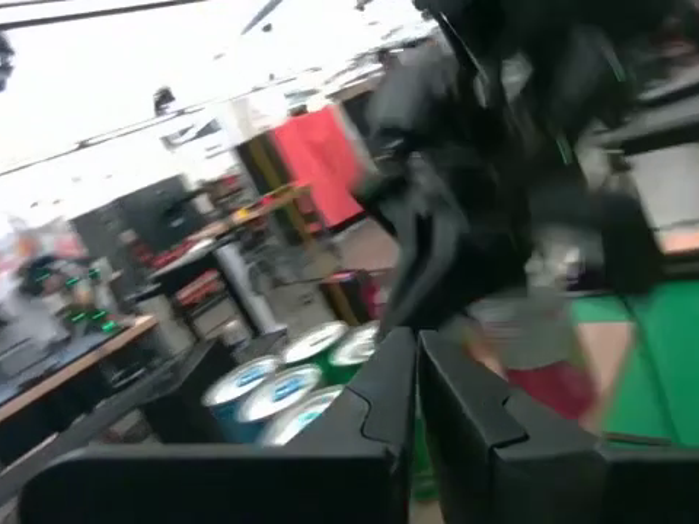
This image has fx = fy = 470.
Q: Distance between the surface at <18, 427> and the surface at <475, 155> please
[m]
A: The surface at <18, 427> and the surface at <475, 155> are 3.12 metres apart.
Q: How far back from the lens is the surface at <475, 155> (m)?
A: Seen from the camera, the surface at <475, 155> lies at a depth of 0.23 metres.
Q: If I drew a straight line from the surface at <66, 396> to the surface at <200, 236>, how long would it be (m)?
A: The surface at <200, 236> lies at a distance from the surface at <66, 396> of about 1.31 metres.
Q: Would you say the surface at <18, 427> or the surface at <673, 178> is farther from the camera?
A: Of the surface at <18, 427> and the surface at <673, 178>, the more remote from the camera is the surface at <673, 178>.
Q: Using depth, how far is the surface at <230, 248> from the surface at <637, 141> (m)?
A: The vector from the surface at <230, 248> to the surface at <637, 141> has a length of 2.94 metres.
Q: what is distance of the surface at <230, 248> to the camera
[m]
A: The range from the camera to the surface at <230, 248> is 3.54 metres.
